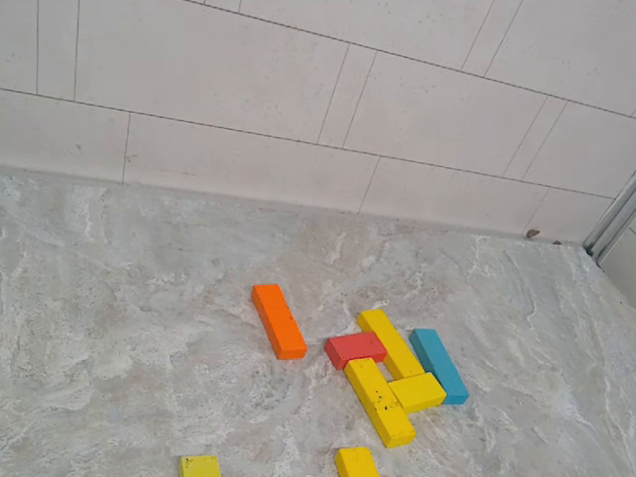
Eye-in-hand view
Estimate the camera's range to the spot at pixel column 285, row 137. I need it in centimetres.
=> 72.3cm.
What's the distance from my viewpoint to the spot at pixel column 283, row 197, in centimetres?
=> 77.8cm.
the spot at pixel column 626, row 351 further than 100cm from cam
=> No.
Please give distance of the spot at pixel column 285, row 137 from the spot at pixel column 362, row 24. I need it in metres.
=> 0.145m.
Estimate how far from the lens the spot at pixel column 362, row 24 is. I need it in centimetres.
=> 67.3cm.
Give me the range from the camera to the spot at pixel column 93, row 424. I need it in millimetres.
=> 417mm.
